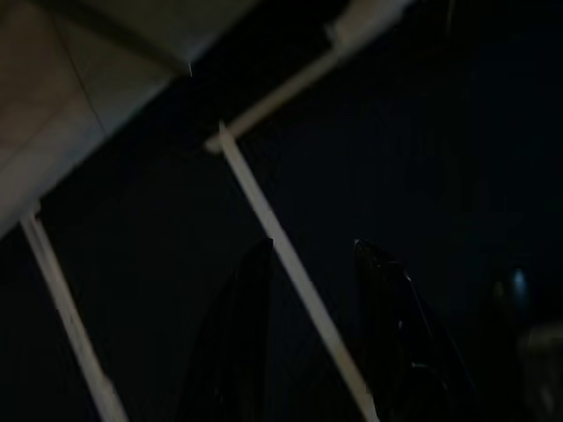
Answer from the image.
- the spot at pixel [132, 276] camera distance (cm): 89.1
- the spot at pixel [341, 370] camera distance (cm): 69.8
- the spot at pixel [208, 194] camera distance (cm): 80.8
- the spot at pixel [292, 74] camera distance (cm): 73.3
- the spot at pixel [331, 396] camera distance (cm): 70.6
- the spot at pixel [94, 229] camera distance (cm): 94.3
